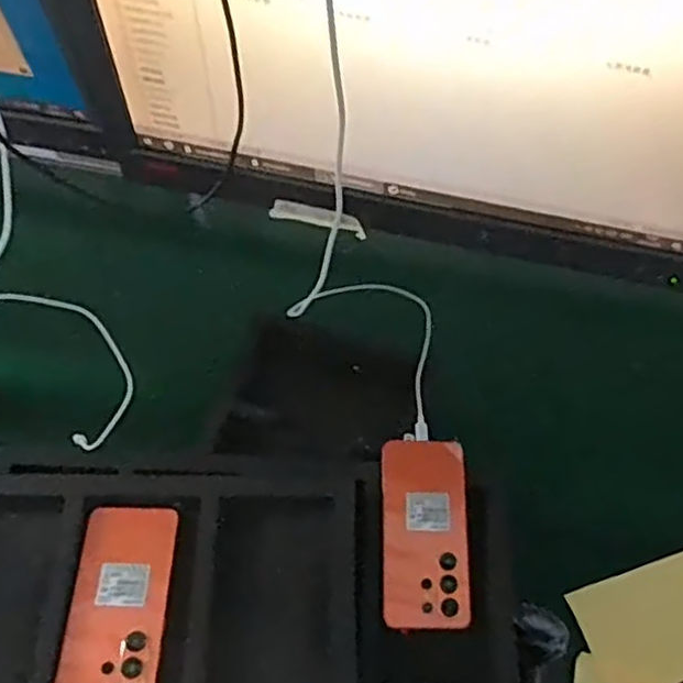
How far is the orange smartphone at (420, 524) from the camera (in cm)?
66.9
